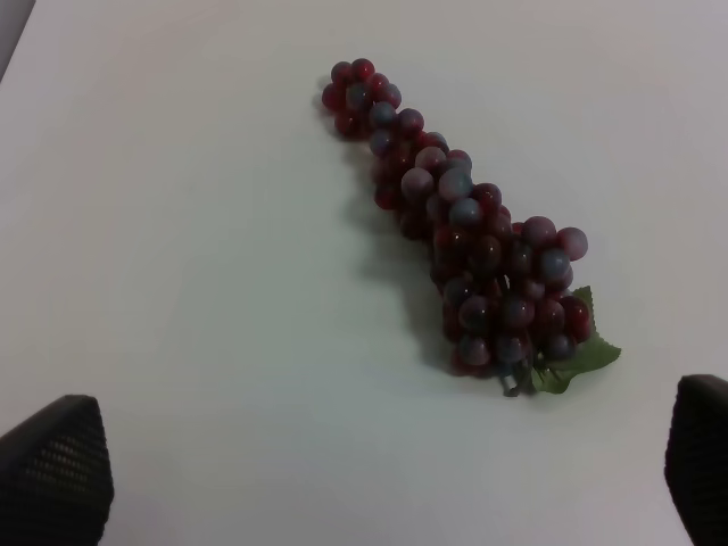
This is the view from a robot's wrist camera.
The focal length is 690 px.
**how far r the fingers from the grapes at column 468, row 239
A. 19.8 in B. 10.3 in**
B

